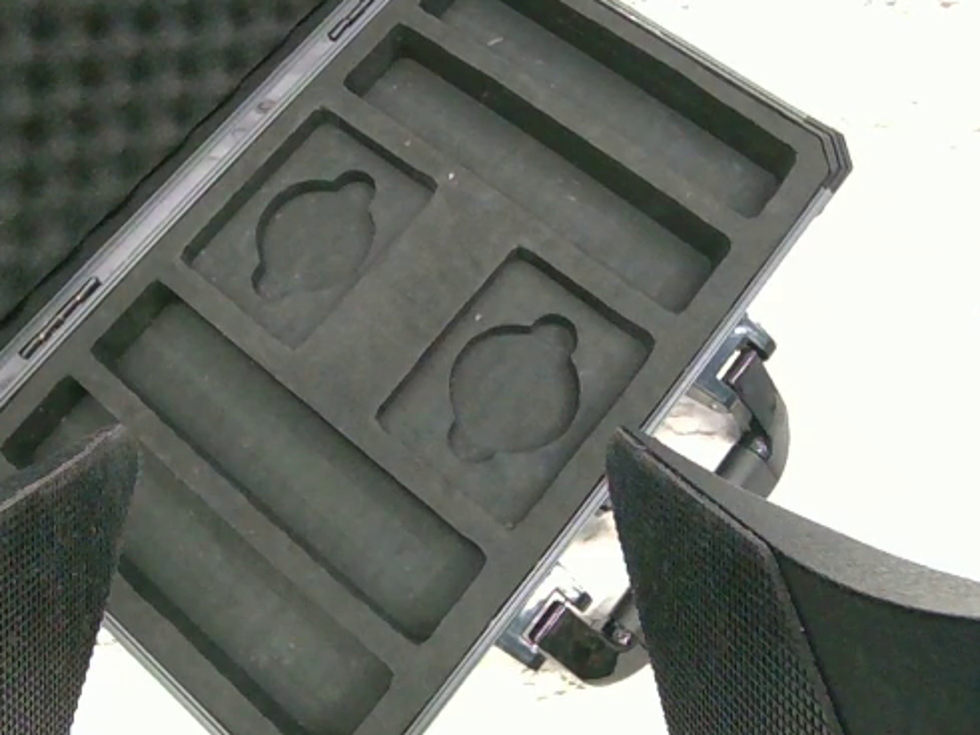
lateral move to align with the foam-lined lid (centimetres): left: 14.5
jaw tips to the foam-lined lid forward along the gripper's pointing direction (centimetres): 19.7
